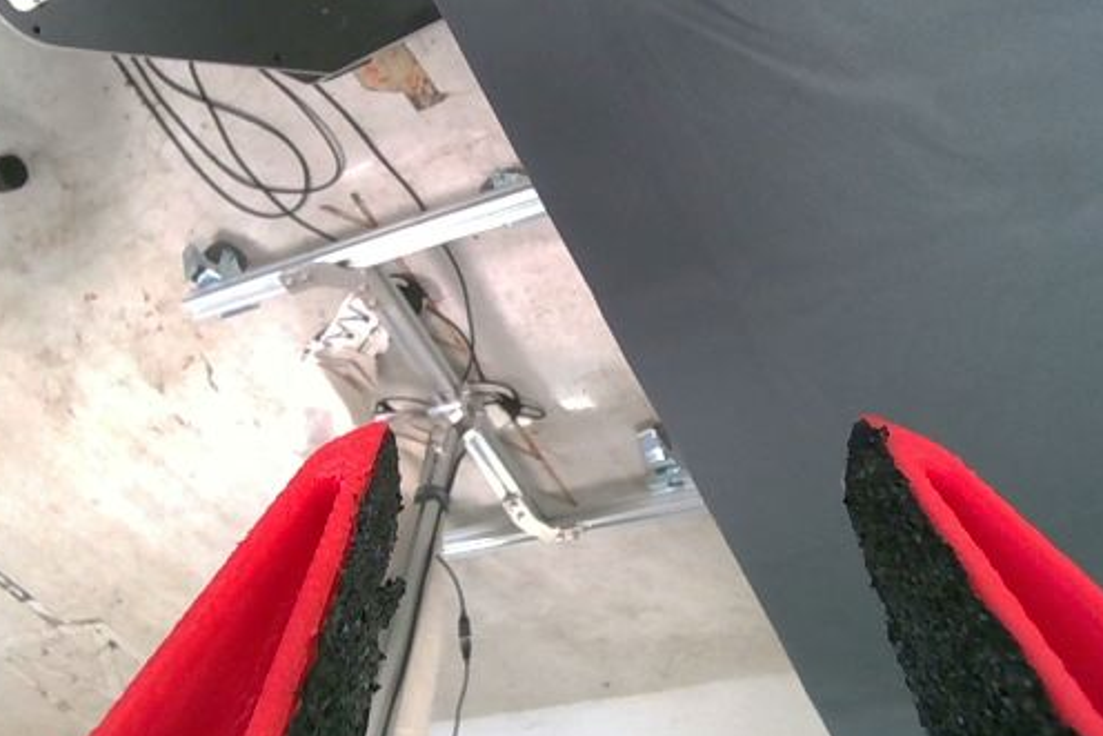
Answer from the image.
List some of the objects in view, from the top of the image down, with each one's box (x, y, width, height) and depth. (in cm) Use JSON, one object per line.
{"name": "black cable", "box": [111, 56, 223, 184], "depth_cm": 144.8}
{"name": "black cable", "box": [467, 378, 80, 44], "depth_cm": 161.5}
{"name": "black cable", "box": [374, 396, 60, 20], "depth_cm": 158.3}

